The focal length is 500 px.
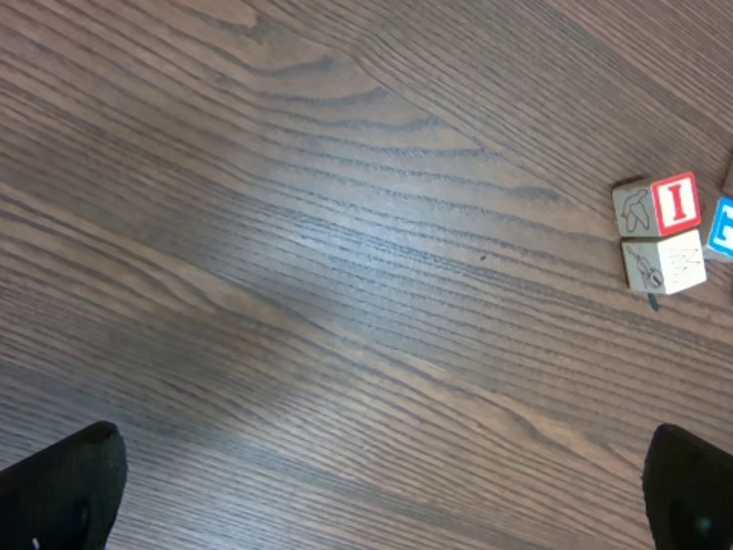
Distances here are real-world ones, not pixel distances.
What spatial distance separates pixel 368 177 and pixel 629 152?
16.5 centimetres

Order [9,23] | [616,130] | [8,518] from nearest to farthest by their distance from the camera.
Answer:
[8,518] < [9,23] < [616,130]

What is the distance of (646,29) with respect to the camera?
293 mm

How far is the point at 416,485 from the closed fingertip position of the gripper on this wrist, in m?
0.199

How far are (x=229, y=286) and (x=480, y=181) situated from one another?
144 mm

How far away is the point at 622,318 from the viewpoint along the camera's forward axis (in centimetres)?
30.1

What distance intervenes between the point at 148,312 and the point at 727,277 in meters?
0.352

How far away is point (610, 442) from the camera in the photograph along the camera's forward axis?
30.5 centimetres

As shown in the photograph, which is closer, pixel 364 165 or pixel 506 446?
pixel 364 165

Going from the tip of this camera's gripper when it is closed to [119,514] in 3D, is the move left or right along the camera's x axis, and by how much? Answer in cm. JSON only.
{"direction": "left", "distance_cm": 4.5}

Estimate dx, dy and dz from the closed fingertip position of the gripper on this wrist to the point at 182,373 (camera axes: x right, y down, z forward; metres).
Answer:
(-0.090, 0.014, 0.145)

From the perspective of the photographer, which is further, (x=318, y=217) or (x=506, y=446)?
(x=506, y=446)

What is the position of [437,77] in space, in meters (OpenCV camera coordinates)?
(0.038, -0.105, 0.262)

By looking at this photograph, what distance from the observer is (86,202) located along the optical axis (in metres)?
0.225

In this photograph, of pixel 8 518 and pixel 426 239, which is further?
pixel 426 239

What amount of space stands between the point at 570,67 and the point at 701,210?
127mm

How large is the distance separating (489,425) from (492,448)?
0.046 feet

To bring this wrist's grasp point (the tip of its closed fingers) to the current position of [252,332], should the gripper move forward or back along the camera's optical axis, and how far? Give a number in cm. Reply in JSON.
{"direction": "forward", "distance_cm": 15.2}

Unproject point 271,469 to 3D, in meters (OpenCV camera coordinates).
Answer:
(-0.049, 0.100, 0.254)

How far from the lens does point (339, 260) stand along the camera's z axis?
25.6 centimetres

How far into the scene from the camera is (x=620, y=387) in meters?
0.304

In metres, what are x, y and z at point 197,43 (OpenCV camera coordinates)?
(-0.079, -0.108, 0.232)

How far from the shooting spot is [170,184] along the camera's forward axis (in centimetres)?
23.3

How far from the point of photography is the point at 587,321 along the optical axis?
295 mm

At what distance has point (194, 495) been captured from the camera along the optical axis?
246mm

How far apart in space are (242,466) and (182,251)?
11.1cm

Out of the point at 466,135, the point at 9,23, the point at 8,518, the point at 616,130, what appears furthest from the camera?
the point at 616,130
